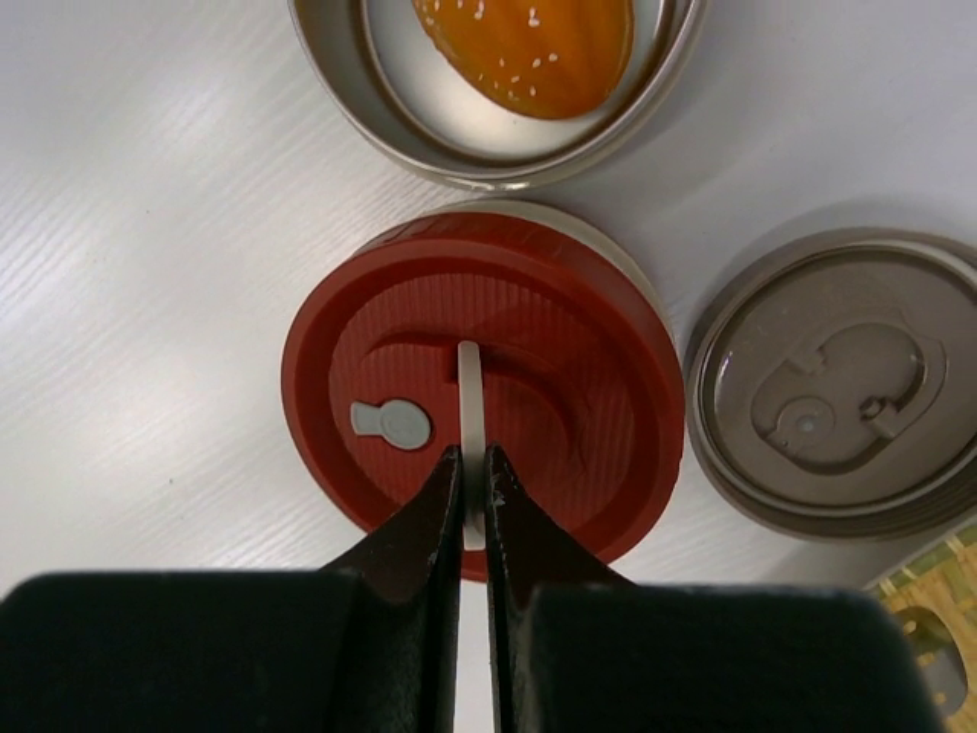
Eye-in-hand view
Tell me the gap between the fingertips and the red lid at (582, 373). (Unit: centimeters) around 3 cm
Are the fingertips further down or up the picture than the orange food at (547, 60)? down
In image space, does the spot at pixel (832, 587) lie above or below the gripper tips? below
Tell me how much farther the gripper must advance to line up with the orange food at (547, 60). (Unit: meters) around 0.09 m
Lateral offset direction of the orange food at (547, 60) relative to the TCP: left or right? right
